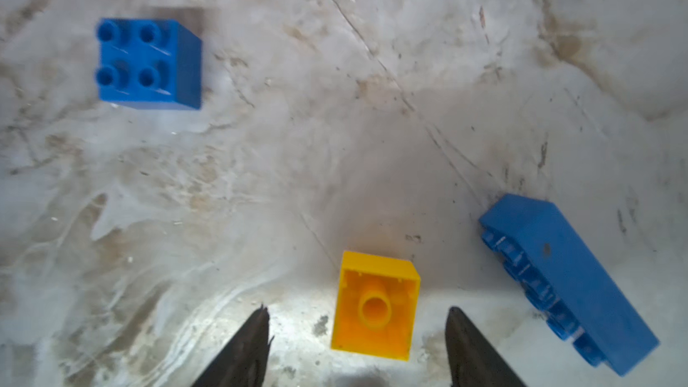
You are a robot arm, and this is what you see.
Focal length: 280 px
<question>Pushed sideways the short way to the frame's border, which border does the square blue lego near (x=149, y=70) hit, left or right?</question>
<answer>left</answer>
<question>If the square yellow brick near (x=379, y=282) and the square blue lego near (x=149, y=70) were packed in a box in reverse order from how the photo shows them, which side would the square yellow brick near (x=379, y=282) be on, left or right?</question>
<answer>left</answer>
